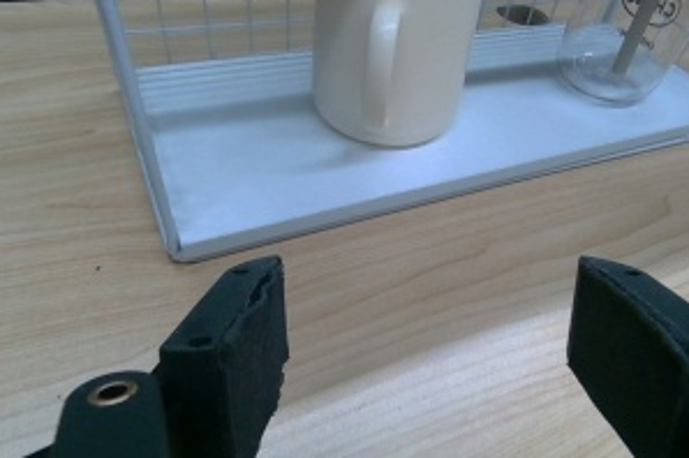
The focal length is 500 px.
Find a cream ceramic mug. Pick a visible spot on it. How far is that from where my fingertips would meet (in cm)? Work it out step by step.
Where the fingertips would meet: pixel (424, 292), depth ≈ 11.2 cm
Cream ceramic mug: pixel (394, 31), depth ≈ 20.5 cm
Ahead = object depth − fingertip depth = 20.5 − 11.2 = 9.3 cm
Right of the fingertips ≈ -0.4 cm
Down from the fingertips ≈ -10.2 cm
Straight-line distance = √(ahead² + right² + down²) = √(9.3² + (-0.4)² + (-10.2)²) = 13.8 cm
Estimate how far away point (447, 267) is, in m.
0.243
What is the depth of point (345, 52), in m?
0.238
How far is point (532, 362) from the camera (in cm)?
21.3
